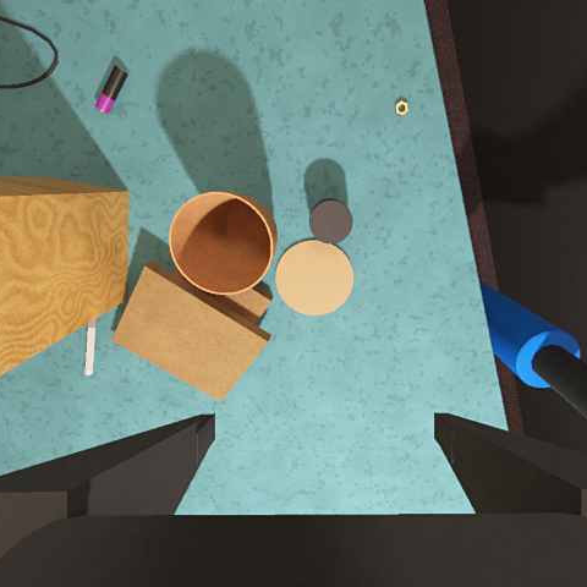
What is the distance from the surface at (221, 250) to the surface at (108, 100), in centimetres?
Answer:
20.4cm.
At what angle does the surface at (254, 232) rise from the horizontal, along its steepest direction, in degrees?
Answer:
0 degrees.
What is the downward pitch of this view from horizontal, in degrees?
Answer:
72 degrees.
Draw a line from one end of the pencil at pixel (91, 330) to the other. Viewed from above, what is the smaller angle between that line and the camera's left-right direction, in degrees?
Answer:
77 degrees.
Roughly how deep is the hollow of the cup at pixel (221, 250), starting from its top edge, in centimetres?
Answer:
13.2cm.
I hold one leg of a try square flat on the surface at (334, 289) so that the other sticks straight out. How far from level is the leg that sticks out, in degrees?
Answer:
90 degrees.
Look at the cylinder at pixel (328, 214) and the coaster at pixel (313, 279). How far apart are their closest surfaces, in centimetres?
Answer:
0.5cm.
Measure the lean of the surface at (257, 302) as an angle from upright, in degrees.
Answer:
89 degrees.
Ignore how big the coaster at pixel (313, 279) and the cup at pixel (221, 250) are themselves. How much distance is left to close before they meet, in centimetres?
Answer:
2.3cm.
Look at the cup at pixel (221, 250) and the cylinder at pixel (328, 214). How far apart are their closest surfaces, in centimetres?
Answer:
3.7cm.
